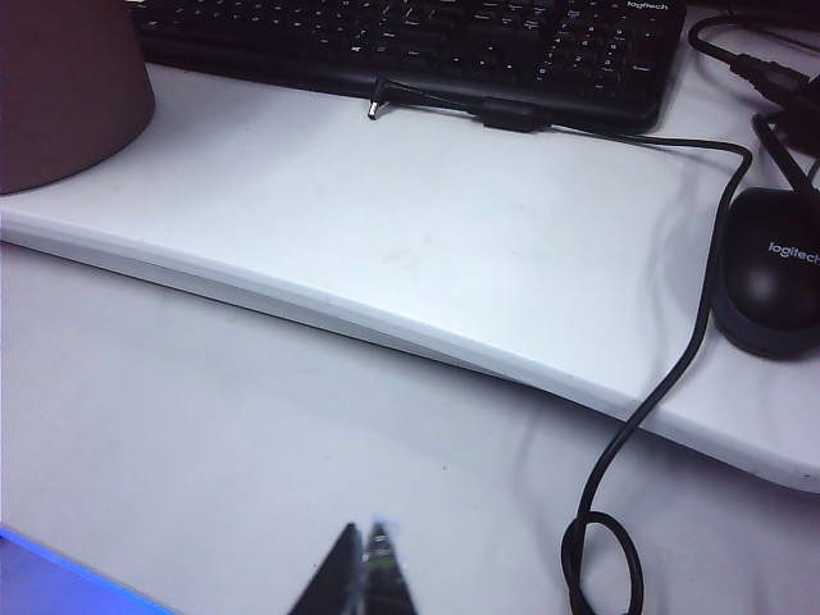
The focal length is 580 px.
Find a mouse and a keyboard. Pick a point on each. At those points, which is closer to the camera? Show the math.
Mouse: pixel (766, 288), depth ≈ 23.4 cm
Keyboard: pixel (587, 63), depth ≈ 38.8 cm
Depths: 23.4 < 38.8
Closer to the camera: mouse
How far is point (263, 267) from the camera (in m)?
0.304
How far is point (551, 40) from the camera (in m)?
0.408
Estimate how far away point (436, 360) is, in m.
0.317
